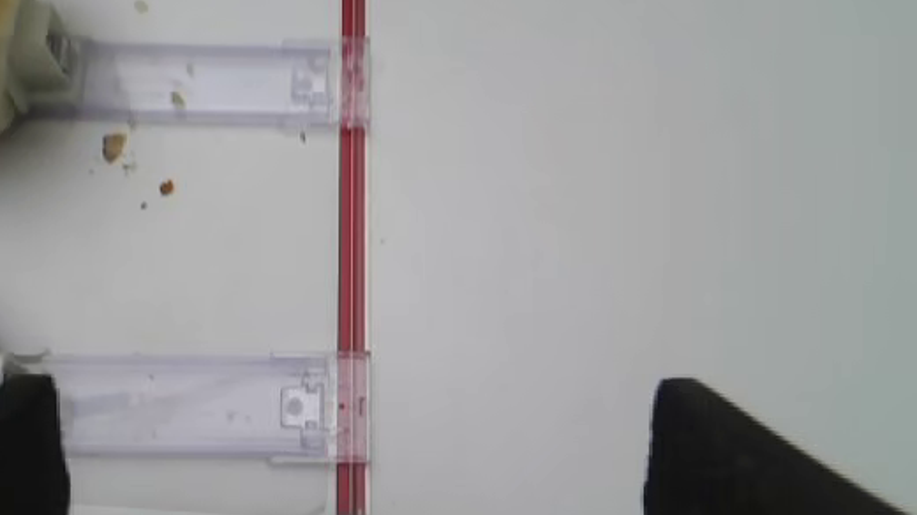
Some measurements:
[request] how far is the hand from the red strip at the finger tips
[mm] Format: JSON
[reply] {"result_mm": 205}
